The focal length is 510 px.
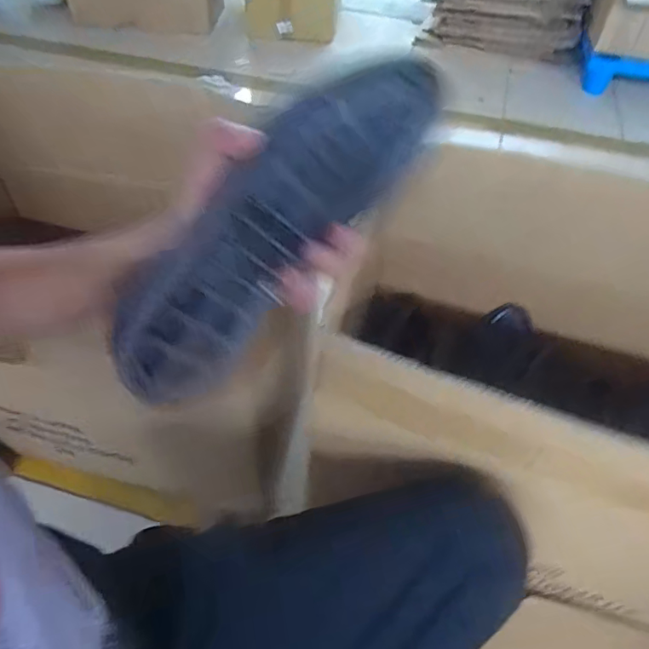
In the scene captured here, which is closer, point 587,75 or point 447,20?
point 587,75

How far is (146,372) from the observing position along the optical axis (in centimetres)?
30.0

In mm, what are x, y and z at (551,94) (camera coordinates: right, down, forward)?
(902, -912, 2028)

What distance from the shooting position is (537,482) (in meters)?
0.471

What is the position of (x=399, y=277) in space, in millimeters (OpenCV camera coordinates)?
(122, -76, 823)

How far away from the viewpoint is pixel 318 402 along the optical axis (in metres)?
0.537

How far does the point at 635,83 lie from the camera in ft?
6.501

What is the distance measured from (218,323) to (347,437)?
0.297 m

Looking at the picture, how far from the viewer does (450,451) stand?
18.82 inches

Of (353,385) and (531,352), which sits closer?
(353,385)

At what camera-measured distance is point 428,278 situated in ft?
2.700

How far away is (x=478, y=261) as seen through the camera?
0.795 m

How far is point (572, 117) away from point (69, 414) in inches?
84.84

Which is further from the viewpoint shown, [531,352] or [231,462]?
[531,352]

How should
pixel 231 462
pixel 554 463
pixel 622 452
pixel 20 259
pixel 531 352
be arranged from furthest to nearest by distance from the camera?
pixel 531 352
pixel 231 462
pixel 554 463
pixel 622 452
pixel 20 259

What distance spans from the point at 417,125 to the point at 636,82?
2.166m

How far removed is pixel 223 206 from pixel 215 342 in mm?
81

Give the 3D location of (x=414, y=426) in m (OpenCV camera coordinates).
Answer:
(0.085, 0.096, 0.481)

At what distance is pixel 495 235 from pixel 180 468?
0.576 meters

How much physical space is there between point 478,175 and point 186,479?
1.961 feet

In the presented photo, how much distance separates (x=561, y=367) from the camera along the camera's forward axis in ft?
2.634

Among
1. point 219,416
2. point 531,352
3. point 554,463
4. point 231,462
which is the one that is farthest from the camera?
point 531,352

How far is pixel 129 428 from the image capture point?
2.197ft
